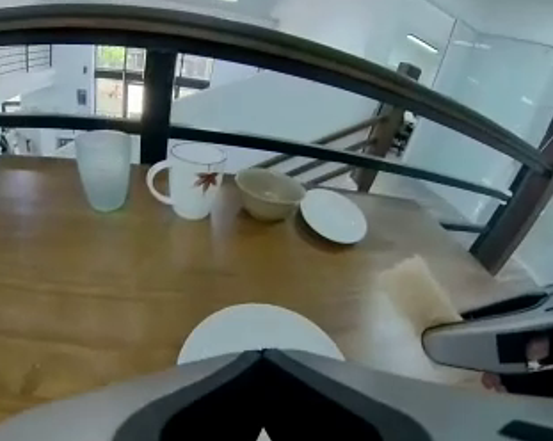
Operator: Distance between the surface at (189,105) and the surface at (116,352) please
[meters] Tell me briefly.
Robot: They're about 1.76 meters apart.
Operator: Find the distance between the surface at (116,352) and the camera. [meters] Tell me briefly.
Robot: 0.19 meters or so.
Operator: What's the range from the camera to the surface at (13,205)? [meters] Tell me briefly.
Robot: Depth: 0.28 meters.
Operator: From where this photo was taken, how far away is the surface at (361,130)? [meters] Tell me briefly.
Robot: Depth: 2.21 meters.
Operator: When you look at this picture and think about how far things are from the camera, which would you say is nearer, the surface at (251,189) or the surface at (79,50)? Tell me briefly.
Robot: It's the surface at (251,189).
Operator: Work out how far the surface at (361,130) is from the surface at (409,59). [meters] Tell me briefly.
Robot: Roughly 1.96 meters in a straight line.
Operator: Under 1.8 meters from the camera, the surface at (409,59)? True or false?
Robot: False.
